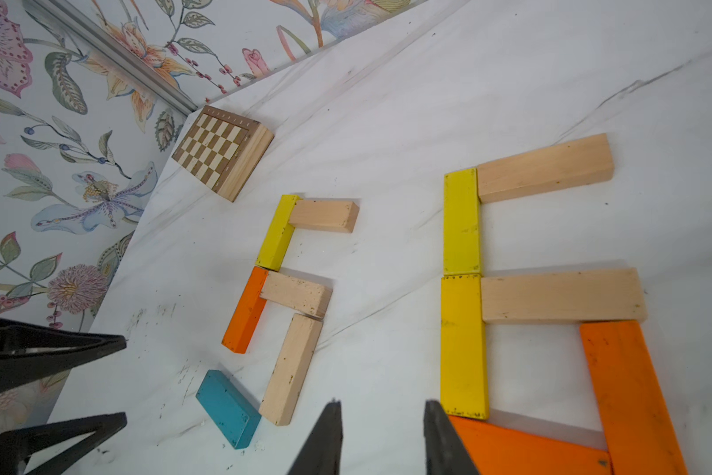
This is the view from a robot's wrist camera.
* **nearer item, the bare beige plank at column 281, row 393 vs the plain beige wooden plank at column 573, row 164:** plain beige wooden plank
